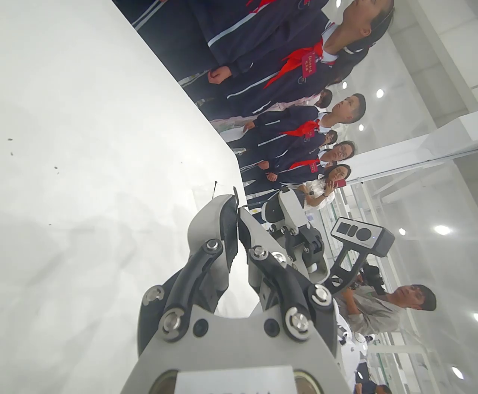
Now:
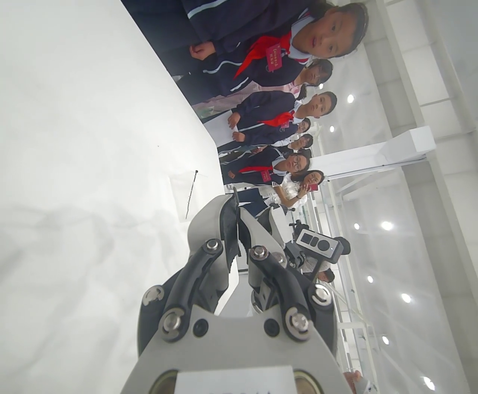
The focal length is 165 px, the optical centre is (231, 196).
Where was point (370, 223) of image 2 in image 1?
[419, 227]
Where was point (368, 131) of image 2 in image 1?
[405, 125]
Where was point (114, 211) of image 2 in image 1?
[138, 220]
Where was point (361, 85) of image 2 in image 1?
[391, 76]
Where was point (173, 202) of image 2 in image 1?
[193, 210]
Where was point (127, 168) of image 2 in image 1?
[150, 180]
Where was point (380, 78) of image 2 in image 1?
[414, 66]
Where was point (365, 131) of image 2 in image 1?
[401, 124]
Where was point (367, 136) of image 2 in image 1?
[405, 129]
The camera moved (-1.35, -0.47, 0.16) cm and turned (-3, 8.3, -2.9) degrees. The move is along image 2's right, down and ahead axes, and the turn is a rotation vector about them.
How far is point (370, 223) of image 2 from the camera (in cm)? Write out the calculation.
Match in image 1: (419, 227)
Lens distortion: small
With the camera's turn undone = (419, 227) rotated by (3, -8.3, 2.9) degrees = (369, 222)
Disparity in x = 369 - 370 = -1 px, too small to triangulate
Estimated depth: about 314.9 cm
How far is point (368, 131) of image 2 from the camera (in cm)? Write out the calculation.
Match in image 1: (405, 125)
Lens distortion: small
With the camera's turn undone = (405, 125) rotated by (3, -8.3, 2.9) degrees = (367, 132)
Disparity in x = 367 - 368 = -1 px, too small to triangulate
Estimated depth: about 280.8 cm
